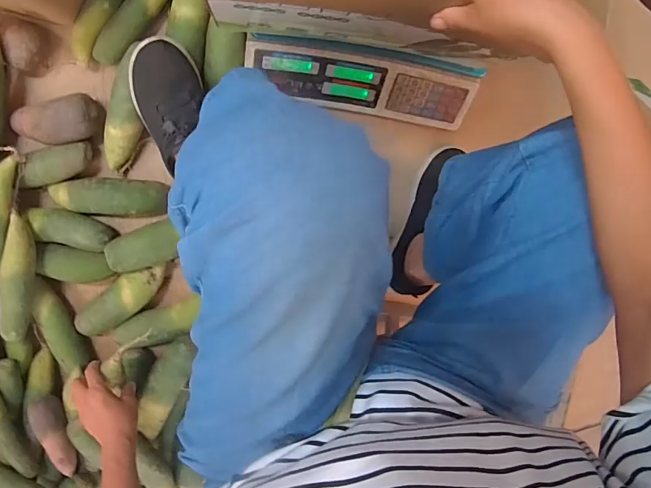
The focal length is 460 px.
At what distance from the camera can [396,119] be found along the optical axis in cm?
68.0

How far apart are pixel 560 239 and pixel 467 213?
0.495 feet

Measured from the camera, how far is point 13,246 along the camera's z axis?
550 millimetres

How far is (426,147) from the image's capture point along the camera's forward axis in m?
0.687

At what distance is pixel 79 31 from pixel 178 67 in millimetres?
192

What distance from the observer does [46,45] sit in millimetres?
573

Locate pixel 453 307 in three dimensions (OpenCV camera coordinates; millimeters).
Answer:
(126, 60, 431)

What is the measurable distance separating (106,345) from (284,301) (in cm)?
58.6

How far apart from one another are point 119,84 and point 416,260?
0.482 meters

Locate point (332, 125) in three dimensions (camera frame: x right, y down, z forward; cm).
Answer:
(0.4, -5.9, 22.4)

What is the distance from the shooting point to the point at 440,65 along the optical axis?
0.579 metres

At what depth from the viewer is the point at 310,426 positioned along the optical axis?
0.337 m

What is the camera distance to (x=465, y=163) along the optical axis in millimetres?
549

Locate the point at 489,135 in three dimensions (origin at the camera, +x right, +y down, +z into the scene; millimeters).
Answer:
(263, -172, 679)

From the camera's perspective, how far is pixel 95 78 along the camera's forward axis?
0.607m

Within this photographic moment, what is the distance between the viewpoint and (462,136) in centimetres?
68.7

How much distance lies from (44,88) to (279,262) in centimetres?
63.0

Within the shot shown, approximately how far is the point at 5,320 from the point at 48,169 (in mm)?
247
